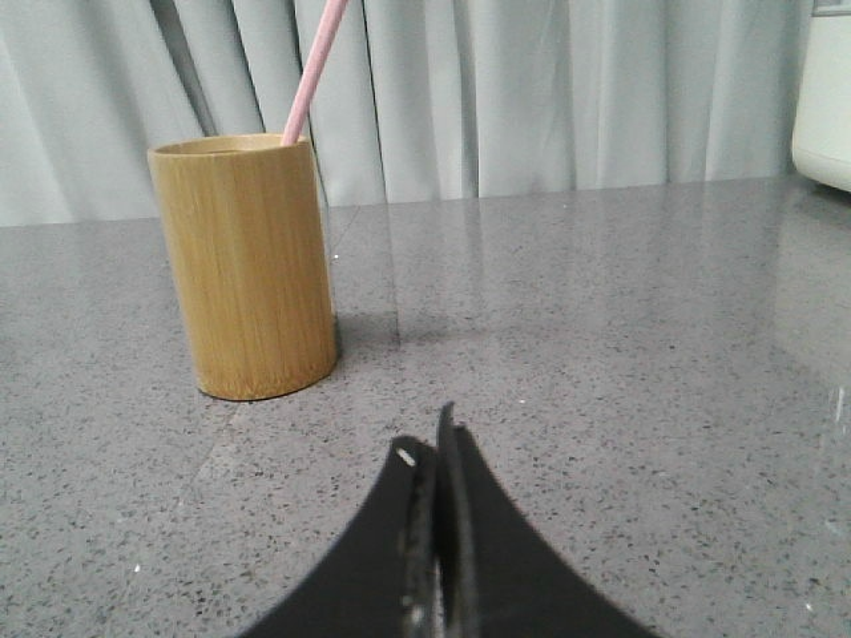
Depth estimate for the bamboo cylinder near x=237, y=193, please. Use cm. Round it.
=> 31 centimetres from the camera.
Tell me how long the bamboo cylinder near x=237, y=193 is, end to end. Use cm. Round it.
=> Probably 15 centimetres.
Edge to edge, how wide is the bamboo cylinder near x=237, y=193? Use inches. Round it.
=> 3 inches wide.
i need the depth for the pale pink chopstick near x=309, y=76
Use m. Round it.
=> It's about 0.31 metres away.
